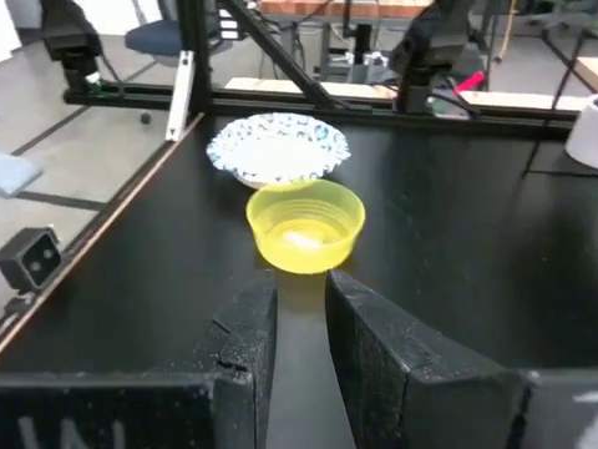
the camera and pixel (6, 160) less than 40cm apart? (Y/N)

N

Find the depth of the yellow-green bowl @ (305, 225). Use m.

~0.47m

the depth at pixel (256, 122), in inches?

~24in

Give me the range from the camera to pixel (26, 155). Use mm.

~2579mm

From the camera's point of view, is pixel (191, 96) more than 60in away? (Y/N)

N

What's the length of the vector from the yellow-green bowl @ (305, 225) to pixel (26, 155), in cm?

~283cm

